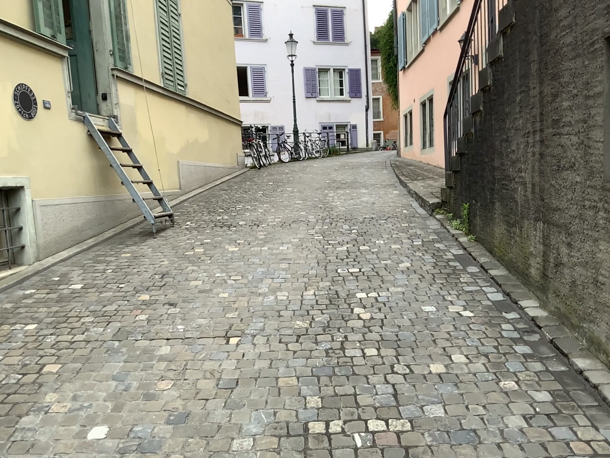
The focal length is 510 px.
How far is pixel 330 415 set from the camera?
2410 mm

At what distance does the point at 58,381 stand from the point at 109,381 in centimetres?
27

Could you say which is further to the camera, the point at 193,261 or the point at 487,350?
the point at 193,261

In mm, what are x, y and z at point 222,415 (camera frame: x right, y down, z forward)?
(-391, 883, 2424)

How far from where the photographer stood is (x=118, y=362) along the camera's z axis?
9.73 feet

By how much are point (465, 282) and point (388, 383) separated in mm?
1717

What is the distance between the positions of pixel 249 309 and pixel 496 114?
101 inches

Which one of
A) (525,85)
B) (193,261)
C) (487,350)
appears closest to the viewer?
(487,350)

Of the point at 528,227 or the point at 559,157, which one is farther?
the point at 528,227

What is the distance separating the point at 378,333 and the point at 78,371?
70.8 inches

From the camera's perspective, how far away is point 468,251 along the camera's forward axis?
4.91 metres

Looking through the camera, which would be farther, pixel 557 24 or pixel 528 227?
pixel 528 227

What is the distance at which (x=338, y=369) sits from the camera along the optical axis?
2.83 metres

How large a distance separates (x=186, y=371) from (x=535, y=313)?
2.30 meters

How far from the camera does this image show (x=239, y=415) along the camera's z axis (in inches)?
95.3

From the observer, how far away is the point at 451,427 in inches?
90.6

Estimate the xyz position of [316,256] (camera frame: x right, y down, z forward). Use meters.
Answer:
(0.11, 0.26, 4.92)

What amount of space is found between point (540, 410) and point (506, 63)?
269 centimetres

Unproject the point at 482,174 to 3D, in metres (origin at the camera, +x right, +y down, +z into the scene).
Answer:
(1.64, -0.50, 4.75)

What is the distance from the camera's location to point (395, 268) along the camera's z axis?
4517 millimetres

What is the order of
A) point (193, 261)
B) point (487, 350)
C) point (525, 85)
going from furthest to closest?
point (193, 261), point (525, 85), point (487, 350)

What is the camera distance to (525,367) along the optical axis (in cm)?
281

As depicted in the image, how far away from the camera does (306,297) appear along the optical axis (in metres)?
3.91
